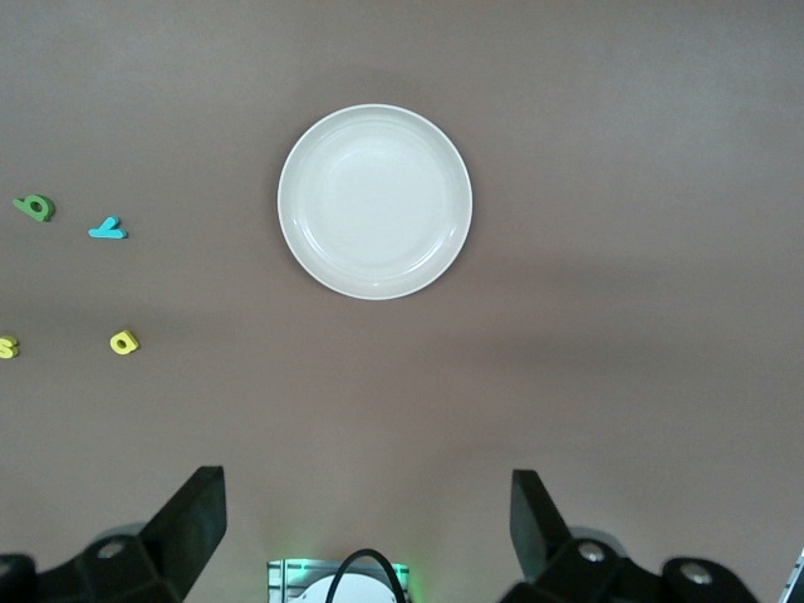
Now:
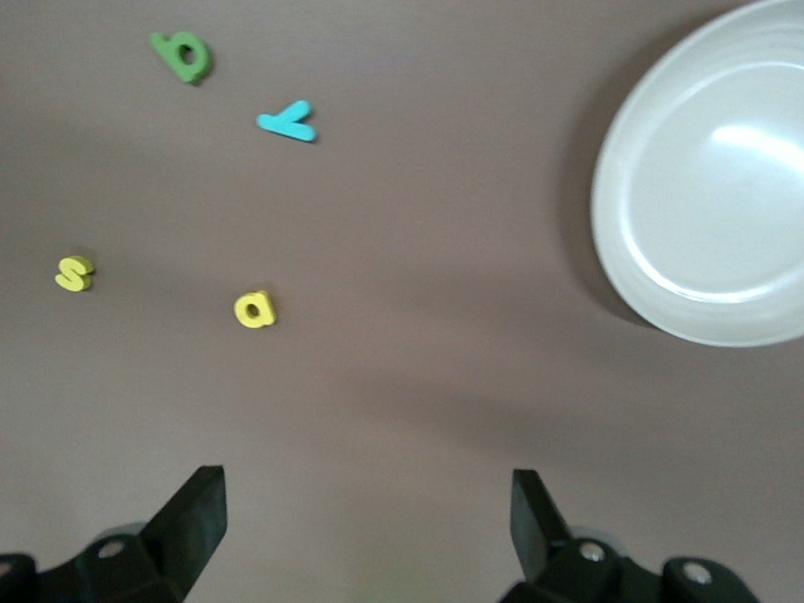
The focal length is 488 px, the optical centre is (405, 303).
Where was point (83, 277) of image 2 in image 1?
[11, 348]
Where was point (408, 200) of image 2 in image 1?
[191, 257]
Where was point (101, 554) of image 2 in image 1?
on the gripper
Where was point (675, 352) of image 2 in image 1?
[381, 308]
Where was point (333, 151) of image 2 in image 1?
[139, 240]
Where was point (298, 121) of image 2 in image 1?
[112, 228]
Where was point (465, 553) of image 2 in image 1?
[309, 469]
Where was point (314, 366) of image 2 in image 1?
[171, 369]
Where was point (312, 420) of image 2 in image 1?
[181, 404]
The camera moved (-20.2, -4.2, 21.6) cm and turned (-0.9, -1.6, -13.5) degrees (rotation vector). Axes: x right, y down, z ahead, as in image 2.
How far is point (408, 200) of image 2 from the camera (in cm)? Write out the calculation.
Same point in image 1: (191, 257)
Lens distortion: small
Without the rotation = (191, 257) rotated by (0.9, 1.6, 13.5) degrees = (224, 203)
Parallax in x = 224 - 408 = -184 px
Pixels from centre = 224 - 405 = -181 px
Depth = (focal length × move right - pixels from centre × move ahead) / parallax = (488 × (-20.2) - (-181) × 21.6) / (-184) = (-9857.6 - (-3909.6)) / (-184) = -5948 / (-184) = 32.3 cm
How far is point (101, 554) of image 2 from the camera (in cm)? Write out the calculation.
Same point in image 1: it moves with the camera, so can't triangulate
Depth ≈ 10.2 cm
